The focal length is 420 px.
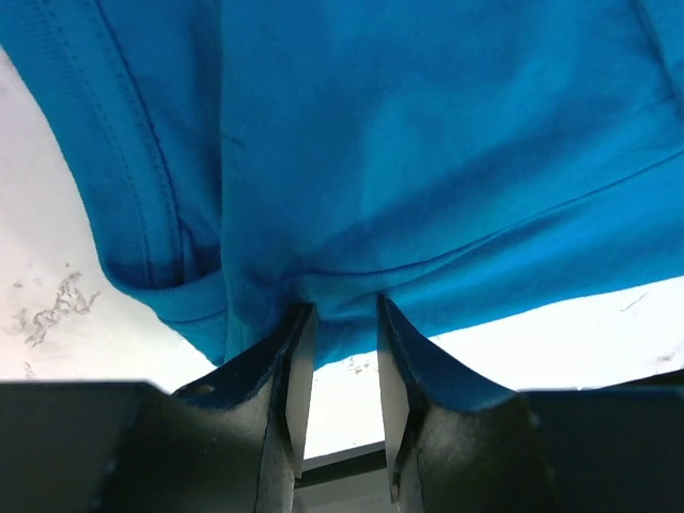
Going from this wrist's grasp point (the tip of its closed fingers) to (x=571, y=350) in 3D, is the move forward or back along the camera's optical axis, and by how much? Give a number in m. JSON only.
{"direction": "forward", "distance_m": 0.053}

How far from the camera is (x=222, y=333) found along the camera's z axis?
143 millimetres

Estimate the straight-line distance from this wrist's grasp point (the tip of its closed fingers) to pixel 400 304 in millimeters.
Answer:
21

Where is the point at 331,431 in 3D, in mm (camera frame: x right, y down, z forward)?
(-8, 91, 219)

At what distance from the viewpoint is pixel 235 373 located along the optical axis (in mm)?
84

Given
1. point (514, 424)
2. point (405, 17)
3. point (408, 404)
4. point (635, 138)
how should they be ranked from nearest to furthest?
1. point (514, 424)
2. point (408, 404)
3. point (405, 17)
4. point (635, 138)

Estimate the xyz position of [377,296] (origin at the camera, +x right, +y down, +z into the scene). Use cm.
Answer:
(1.0, 1.3, 14.6)

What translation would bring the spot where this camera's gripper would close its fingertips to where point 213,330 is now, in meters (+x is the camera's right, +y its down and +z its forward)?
(-0.044, 0.006, -0.008)

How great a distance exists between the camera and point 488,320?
0.540 feet

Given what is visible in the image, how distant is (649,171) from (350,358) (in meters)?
0.126

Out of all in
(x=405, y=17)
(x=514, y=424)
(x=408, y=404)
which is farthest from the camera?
(x=405, y=17)

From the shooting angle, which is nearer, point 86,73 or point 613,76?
point 86,73

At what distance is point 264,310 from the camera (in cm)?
13.6

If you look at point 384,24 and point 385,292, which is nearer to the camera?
point 384,24

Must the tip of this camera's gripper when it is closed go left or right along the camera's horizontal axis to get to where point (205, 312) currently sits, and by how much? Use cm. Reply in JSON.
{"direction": "left", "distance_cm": 4.5}

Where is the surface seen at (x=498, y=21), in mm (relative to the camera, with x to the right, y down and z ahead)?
(36, -56, 99)

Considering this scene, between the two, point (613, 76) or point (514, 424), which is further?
point (613, 76)

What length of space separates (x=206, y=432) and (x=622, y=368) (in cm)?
24.7

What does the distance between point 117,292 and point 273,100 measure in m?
0.080

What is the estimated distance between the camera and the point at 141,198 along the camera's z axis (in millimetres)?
109

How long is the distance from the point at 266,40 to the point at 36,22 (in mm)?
45

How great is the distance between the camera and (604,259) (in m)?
0.154

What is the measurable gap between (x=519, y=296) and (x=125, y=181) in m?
0.138

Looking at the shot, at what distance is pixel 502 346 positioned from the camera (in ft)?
0.623

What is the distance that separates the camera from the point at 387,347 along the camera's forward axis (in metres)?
0.108

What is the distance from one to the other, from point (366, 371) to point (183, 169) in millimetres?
117

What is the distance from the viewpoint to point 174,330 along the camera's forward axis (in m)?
0.139
